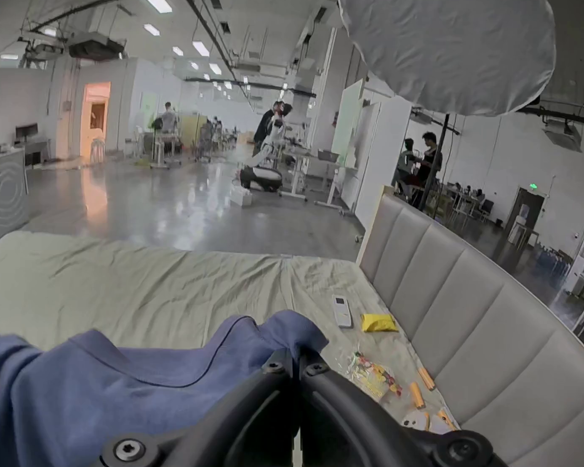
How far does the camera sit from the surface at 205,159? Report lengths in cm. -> That's 604.2 cm.
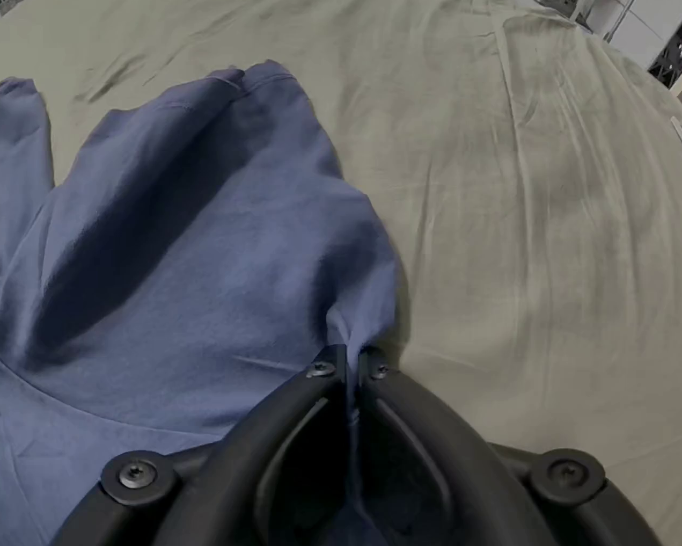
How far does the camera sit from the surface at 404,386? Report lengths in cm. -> That's 8.4 cm.
